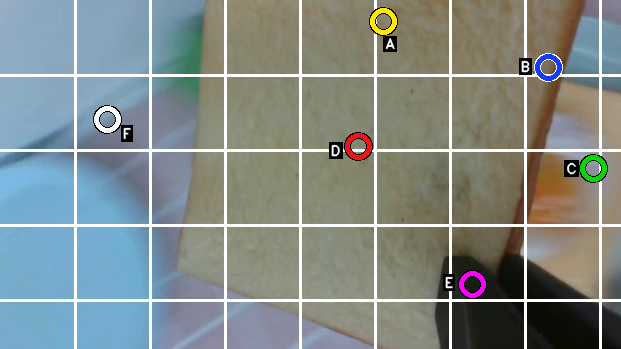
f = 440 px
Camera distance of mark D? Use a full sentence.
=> Mark D sits 11.9 centimetres from the camera.
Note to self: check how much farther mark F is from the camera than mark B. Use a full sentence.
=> From the viewpoint, mark F is farther than mark B by approximately 20.7 centimetres.
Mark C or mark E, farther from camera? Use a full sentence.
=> Of mark C and mark E, the more remote from the camera is mark C.
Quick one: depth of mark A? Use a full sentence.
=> Looking through the camera, mark A is about 11.4 centimetres away.
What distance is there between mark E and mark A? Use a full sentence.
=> A straight line from mark E to mark A would be 6.9 centimetres long.
